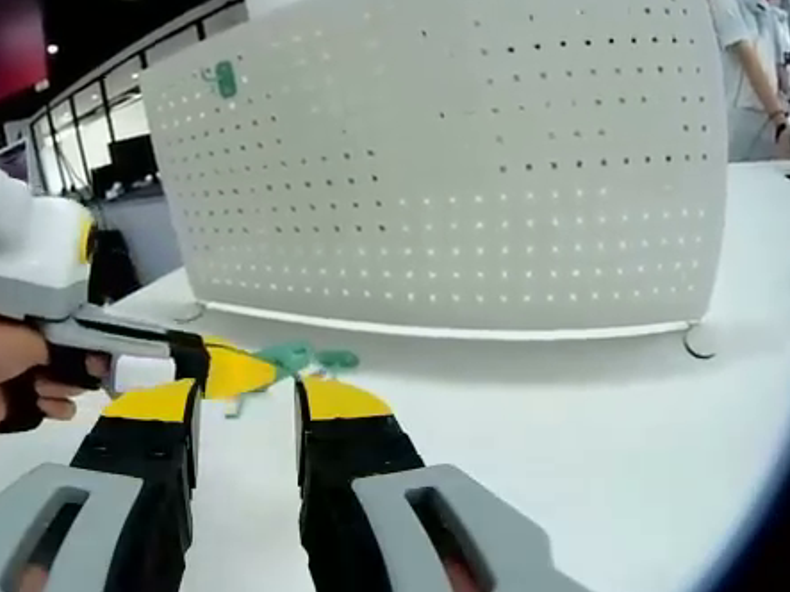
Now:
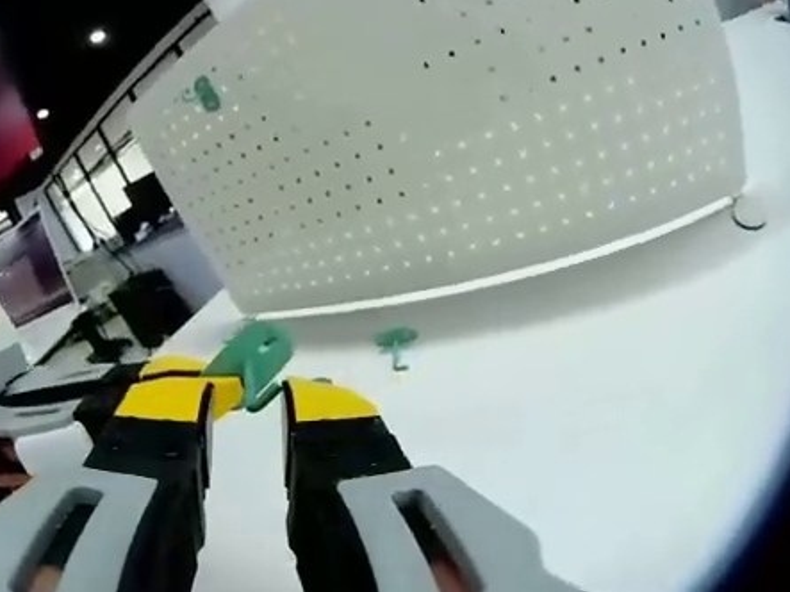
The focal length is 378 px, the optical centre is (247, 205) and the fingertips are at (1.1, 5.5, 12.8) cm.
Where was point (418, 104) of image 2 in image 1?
[423, 149]
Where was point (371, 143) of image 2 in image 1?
[367, 172]
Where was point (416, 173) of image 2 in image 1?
[400, 213]
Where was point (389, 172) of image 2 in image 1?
[376, 204]
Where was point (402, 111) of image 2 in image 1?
[406, 151]
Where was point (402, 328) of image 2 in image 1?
[345, 352]
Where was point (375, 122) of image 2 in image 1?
[377, 154]
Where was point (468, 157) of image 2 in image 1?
[453, 213]
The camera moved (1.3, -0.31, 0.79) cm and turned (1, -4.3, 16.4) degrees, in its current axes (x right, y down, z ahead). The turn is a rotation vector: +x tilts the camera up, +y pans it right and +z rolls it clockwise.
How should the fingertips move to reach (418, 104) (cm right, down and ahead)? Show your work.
Same point in image 1: (423, 149)
Lens distortion: too large to triangulate
Depth ~ 30.2 cm
Right of the camera ~ 15.2 cm
Down from the camera ~ -9.0 cm
Offset = (right, down, depth) - fingertips = (15.2, -9.0, 30.2) - (1.1, 5.5, 12.8) = (14.1, -14.5, 17.4) cm
Would closing now pinch that exact spot? no
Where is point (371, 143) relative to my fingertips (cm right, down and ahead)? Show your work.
Same point in image 1: (367, 172)
Lens distortion: too large to triangulate
Depth ~ 34.5 cm
Right of the camera ~ 12.0 cm
Down from the camera ~ -6.0 cm
Offset = (right, down, depth) - fingertips = (12.0, -6.0, 34.5) - (1.1, 5.5, 12.8) = (10.9, -11.5, 21.7) cm
Would closing now pinch that exact spot? no
